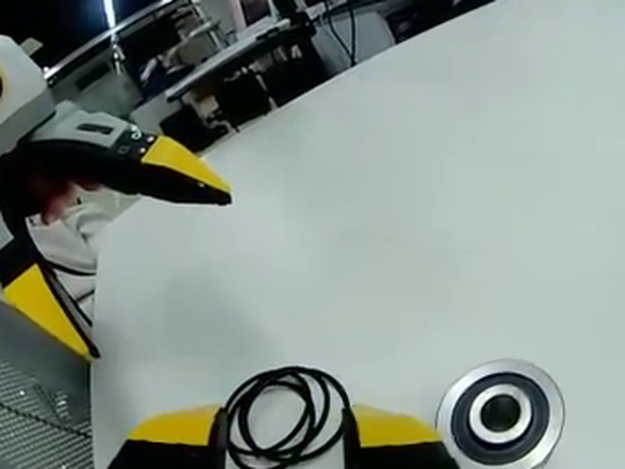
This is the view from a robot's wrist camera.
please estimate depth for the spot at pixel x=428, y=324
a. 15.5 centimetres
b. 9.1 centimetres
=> a
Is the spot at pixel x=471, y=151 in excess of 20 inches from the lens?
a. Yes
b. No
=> b
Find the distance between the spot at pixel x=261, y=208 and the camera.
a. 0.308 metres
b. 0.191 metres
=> a
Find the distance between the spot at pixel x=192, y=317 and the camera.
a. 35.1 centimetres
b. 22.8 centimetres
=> b
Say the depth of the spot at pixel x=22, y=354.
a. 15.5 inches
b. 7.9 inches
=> b
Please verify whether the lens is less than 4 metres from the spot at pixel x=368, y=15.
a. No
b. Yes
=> b
